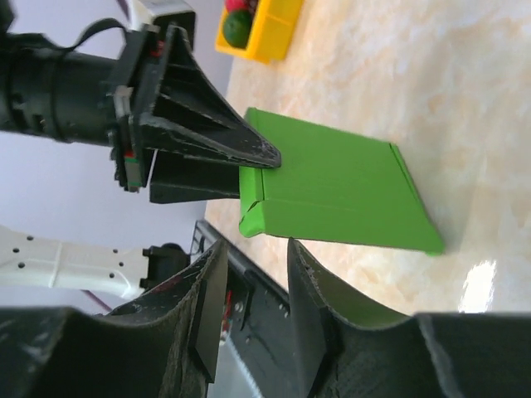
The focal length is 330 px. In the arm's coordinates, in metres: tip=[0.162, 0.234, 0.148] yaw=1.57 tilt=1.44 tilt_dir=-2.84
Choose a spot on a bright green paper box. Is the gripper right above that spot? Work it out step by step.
Bright green paper box: at (342, 186)
Going straight down, the gripper lands at: (461, 267)
Error right in the image ≈ -0.020 m
Error up in the image ≈ 0.050 m
Image right, in the arm's axes = (cos(yaw), sin(yaw)) = (cos(1.57), sin(1.57)) = (0.001, 1.000)
Image up, in the arm's axes = (-sin(yaw), cos(yaw)) = (-1.000, 0.001)
Move = error right · image right + error up · image up = -0.020 · (0.001, 1.000) + 0.050 · (-1.000, 0.001) = (-0.050, -0.020) m
Target = tip + move = (0.162, 0.234) + (-0.050, -0.020) = (0.112, 0.214) m
Distance to move = √((-0.050)² + (-0.020)²) = 0.054 m
Lined up (within 0.02 m)? 0.054 ≥ 0.02, so no
